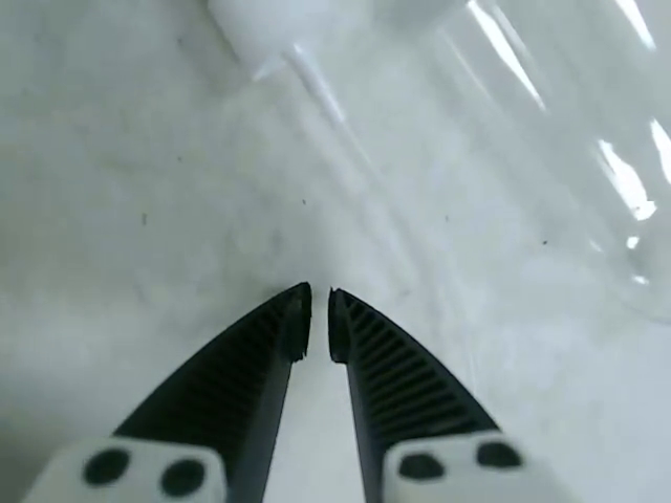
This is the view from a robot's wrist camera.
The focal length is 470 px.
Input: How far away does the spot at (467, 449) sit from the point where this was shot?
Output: It's about 77 mm away.
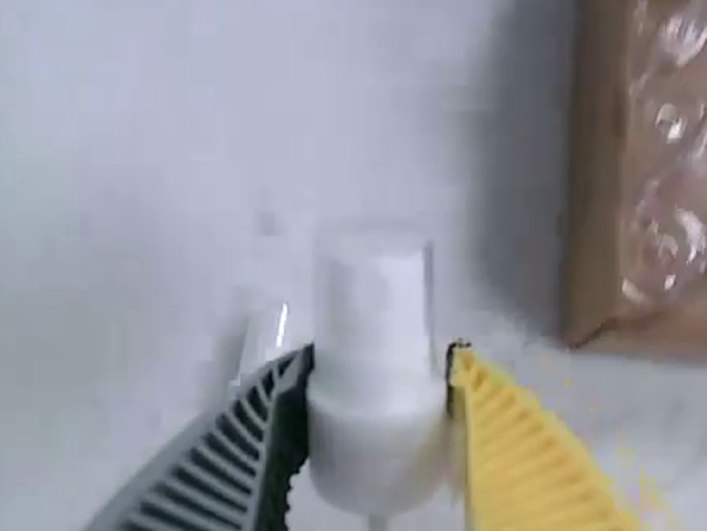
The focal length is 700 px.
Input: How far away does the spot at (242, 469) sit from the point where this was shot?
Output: It's about 96 mm away.
